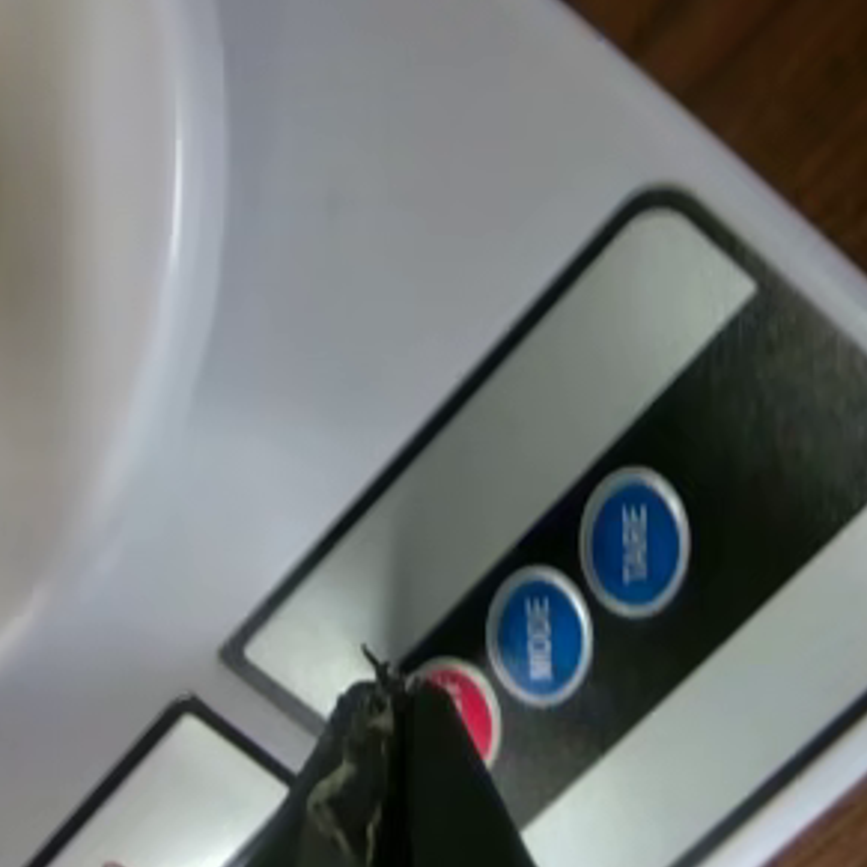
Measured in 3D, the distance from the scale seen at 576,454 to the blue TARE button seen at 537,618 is 1.8 centimeters.
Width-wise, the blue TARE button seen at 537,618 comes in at 1.1 centimeters.
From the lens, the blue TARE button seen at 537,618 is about 10.2 centimeters away.
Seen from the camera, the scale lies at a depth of 9.8 centimeters.
